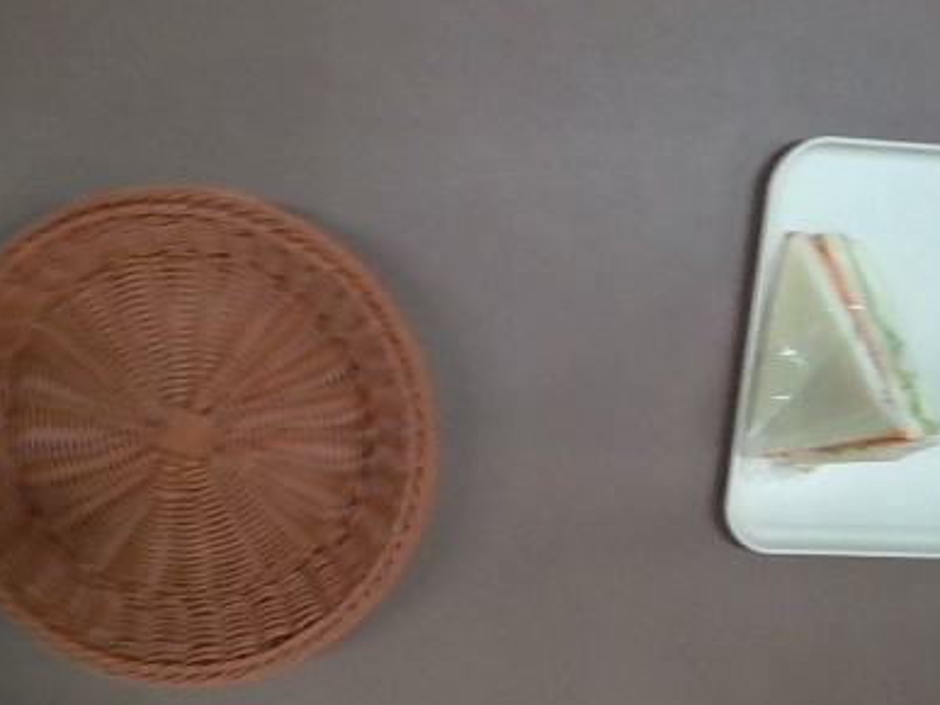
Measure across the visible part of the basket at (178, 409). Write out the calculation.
Real size ~ 29.0 cm
Edge pixels: (32, 630), (326, 237)
Apparent size = sqrt((326 - 32)**2 + (630 - 237)**2) = 491 px
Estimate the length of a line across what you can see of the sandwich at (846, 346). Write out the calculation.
Real size ~ 14.0 cm
Edge pixels: (839, 461), (854, 241)
Apparent size = sqrt((854 - 839)**2 + (461 - 241)**2) = 221 px
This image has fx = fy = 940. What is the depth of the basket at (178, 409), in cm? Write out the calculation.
Depth = focal length * real size / apparent size = 940 * 29.0 / 491 = 55.5 cm
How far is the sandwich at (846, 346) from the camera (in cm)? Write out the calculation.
Depth = focal length * real size / apparent size = 940 * 14.0 / 221 = 59.5 cm
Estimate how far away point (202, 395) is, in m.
0.573
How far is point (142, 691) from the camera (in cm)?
62.9
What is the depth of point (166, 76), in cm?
54.6
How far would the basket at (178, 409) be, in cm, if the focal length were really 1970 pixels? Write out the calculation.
Depth = focal length * real size / apparent size = 1970 * 29.0 / 491 = 116.4 cm
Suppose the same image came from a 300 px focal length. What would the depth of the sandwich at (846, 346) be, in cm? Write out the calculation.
Depth = focal length * real size / apparent size = 300 * 14.0 / 221 = 19.0 cm
